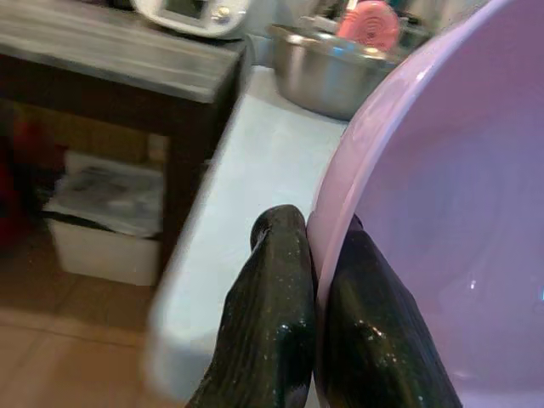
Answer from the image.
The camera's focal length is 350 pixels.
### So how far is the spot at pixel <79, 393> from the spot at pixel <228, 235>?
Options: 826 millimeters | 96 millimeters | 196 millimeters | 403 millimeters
826 millimeters

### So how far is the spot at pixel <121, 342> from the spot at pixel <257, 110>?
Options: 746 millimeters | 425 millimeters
746 millimeters

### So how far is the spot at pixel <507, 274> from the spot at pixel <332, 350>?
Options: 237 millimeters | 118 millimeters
118 millimeters

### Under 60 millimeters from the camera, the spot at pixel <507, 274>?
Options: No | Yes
No

